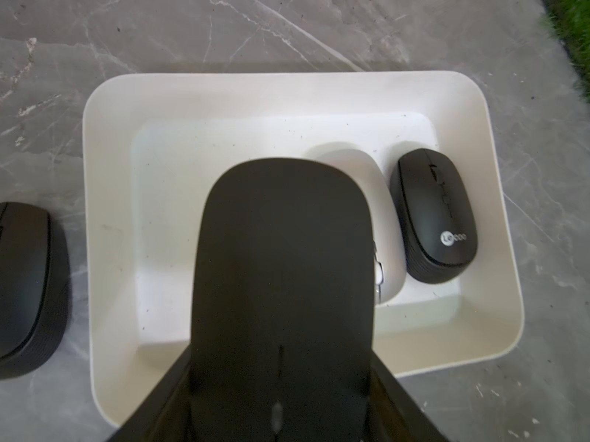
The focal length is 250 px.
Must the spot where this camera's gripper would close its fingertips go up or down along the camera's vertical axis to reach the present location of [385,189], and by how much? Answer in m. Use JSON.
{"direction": "up", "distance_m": 0.070}

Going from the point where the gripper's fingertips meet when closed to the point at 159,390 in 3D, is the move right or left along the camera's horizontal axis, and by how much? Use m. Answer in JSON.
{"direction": "left", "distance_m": 0.030}

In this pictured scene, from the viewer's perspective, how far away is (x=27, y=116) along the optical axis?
156 millimetres

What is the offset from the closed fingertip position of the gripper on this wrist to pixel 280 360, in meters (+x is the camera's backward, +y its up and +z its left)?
(0.022, 0.010, -0.004)

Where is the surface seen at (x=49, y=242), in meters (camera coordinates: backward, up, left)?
(-0.139, -0.013, 0.152)

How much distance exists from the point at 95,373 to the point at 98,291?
0.134 ft

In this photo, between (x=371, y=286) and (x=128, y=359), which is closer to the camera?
(x=371, y=286)

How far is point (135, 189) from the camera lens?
6.67 inches

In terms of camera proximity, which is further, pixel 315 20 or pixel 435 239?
pixel 315 20

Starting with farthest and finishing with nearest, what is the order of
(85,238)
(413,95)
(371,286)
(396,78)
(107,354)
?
(413,95) > (396,78) > (85,238) > (107,354) > (371,286)

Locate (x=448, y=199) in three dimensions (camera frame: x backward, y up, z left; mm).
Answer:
(-190, 15, -110)

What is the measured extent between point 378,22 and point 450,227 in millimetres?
182

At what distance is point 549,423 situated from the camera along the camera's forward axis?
0.233 metres

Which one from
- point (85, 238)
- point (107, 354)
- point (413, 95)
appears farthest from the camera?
point (413, 95)

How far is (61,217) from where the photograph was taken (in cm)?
15.7

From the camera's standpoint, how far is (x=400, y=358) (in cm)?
18.1

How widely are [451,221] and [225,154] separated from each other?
172 millimetres

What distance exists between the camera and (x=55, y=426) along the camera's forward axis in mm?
148

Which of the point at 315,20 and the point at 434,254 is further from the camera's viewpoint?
the point at 315,20

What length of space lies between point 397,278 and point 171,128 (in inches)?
7.67

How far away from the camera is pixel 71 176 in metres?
0.160

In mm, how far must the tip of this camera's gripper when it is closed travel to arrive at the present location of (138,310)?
120

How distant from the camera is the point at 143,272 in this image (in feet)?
0.543

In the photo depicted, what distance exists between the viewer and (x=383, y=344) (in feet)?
0.634

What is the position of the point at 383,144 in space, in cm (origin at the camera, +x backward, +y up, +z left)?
(-21.7, 6.1, -7.4)

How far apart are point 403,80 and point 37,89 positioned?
267 mm

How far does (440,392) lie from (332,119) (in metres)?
0.222
